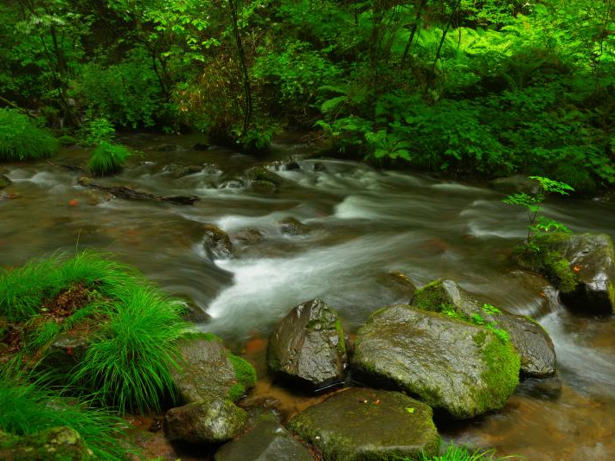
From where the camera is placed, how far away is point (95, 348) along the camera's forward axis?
319 cm

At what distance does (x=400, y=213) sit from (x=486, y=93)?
5.82 m

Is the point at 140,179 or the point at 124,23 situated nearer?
the point at 140,179

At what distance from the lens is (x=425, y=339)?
12.3 ft

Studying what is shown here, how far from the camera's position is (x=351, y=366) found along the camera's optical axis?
3.75 m

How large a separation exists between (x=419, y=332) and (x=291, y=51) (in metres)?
11.2

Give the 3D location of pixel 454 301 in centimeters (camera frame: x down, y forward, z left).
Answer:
(66, 435, -137)

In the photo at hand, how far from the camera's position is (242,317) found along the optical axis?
15.9 ft

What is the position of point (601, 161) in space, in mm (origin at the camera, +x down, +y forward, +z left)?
(-1451, 9756, -6166)

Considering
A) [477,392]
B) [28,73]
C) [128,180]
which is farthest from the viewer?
[28,73]

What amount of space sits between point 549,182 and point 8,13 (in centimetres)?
1618

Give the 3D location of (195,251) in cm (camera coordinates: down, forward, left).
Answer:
(27, 618, 148)

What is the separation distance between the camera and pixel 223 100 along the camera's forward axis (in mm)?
11310

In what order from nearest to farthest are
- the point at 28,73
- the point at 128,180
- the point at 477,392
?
the point at 477,392
the point at 128,180
the point at 28,73

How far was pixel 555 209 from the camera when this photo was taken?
890 cm

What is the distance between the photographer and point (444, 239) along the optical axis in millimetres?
7068

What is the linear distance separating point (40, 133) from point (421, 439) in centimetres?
1116

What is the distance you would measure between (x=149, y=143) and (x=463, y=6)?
30.8 feet

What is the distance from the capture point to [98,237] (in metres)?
6.30

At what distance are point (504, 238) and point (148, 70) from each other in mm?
11445

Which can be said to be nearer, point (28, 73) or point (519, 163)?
point (519, 163)

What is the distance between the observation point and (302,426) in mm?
3072
